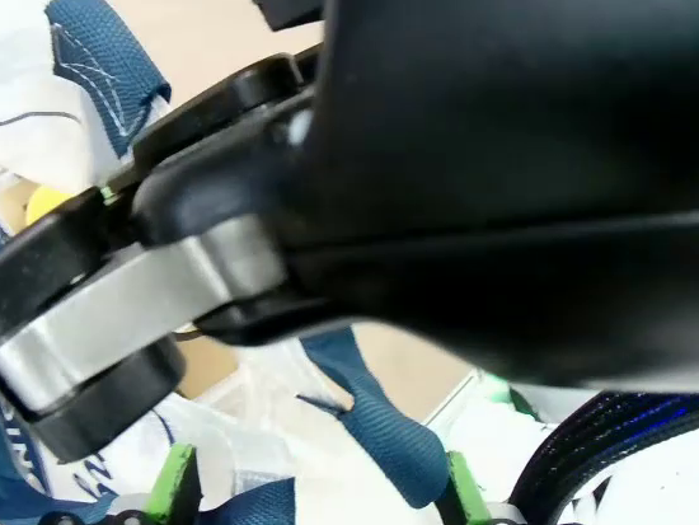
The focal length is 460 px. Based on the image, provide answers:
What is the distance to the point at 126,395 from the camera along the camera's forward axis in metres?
0.054

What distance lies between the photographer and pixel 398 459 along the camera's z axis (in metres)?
0.109

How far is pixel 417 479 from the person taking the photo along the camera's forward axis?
0.107 m

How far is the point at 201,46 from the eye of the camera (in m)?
0.318

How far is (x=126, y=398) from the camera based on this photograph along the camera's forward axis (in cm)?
5.4
